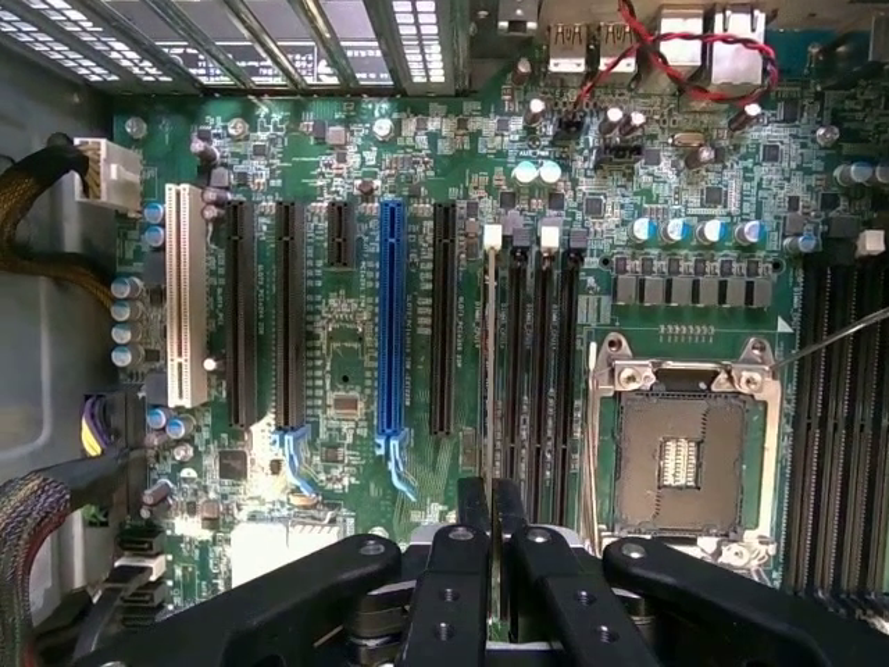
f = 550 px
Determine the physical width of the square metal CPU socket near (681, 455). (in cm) About 5 centimetres.
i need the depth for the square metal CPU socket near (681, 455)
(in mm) Depth: 216 millimetres.
